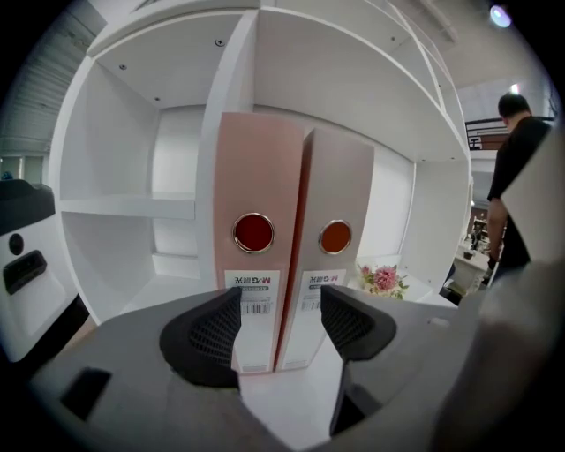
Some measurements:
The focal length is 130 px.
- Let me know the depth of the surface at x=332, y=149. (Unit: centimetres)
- Roughly 8.6 cm
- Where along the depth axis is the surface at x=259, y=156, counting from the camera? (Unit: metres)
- Roughly 0.079 m
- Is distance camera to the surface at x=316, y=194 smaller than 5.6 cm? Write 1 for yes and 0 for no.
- 0
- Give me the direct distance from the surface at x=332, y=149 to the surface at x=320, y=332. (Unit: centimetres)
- Roughly 19.2 cm
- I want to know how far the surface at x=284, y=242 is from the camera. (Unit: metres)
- Roughly 0.095 m
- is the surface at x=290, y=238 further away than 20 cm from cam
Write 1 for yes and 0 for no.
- 0
